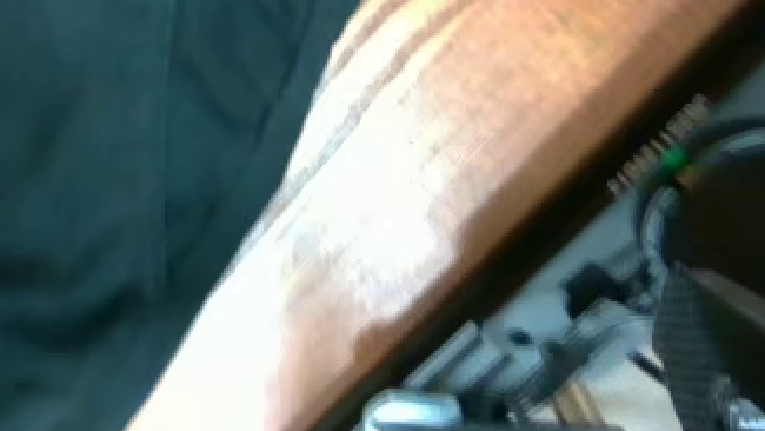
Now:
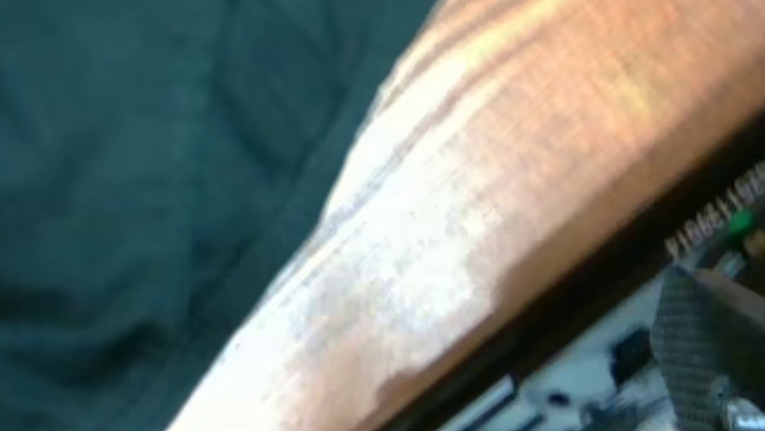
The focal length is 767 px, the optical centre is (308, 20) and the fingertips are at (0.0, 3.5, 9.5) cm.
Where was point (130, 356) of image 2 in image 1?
[113, 319]
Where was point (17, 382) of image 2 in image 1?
[6, 350]
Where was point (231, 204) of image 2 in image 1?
[199, 166]
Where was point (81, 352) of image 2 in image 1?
[65, 318]
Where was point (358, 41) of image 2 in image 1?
[307, 4]
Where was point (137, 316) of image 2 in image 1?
[118, 279]
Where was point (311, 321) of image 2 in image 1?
[285, 277]
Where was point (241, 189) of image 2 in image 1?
[207, 151]
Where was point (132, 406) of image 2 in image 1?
[119, 368]
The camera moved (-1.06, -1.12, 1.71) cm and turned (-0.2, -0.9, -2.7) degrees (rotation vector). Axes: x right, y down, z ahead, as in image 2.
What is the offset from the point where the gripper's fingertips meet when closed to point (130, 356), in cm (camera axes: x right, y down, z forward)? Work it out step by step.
In image 1: (113, 319)
Lens distortion: small
Without the rotation = (113, 319) rotated by (0.2, 0.9, 2.7) degrees = (112, 306)
Parallax in y = 306 - 356 = -50 px
Pixels from centre = 306 - 20 = 286 px
Depth = (focal length * move down - pixels from centre * move ahead) / parallax = (767 * (-1.12) - 286 * 1.71) / (-50) = (-859.04 - 489.06) / (-50) = -1348.1 / (-50) = 27.0 cm
Right of the camera = (x - centre x) * depth / focal length = (130 - 308) * 27.0 / 767 = -6.3 cm
Down from the camera = (y - centre y) * depth / focal length = (356 - 20) * 27.0 / 767 = 11.8 cm
From the fingertips = (right, down, depth) - fingertips = (-6.3, 11.8, 27.0) - (0.0, 3.5, 9.5) = (-6.3, 8.3, 17.5) cm
If I closed now, would that point be between the fingertips? no
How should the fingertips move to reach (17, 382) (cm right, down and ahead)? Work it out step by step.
In image 1: (6, 350)
Lens distortion: small
Without the rotation = (6, 350) rotated by (0.2, 0.9, 2.7) degrees = (5, 331)
Parallax in y = 331 - 382 = -51 px
Pixels from centre = 331 - 20 = 311 px
Depth = (focal length * move down - pixels from centre * move ahead) / parallax = (767 * (-1.12) - 311 * 1.71) / (-51) = (-859.04 - 531.81) / (-51) = -1390.85 / (-51) = 27.3 cm
Right of the camera ≈ -10.5 cm
Down from the camera ≈ 13.0 cm
From the fingertips = (right, down, depth) - fingertips = (-10.5, 13.0, 27.3) - (0.0, 3.5, 9.5) = (-10.5, 9.5, 17.8) cm
If I closed now, would that point be between the fingertips? no
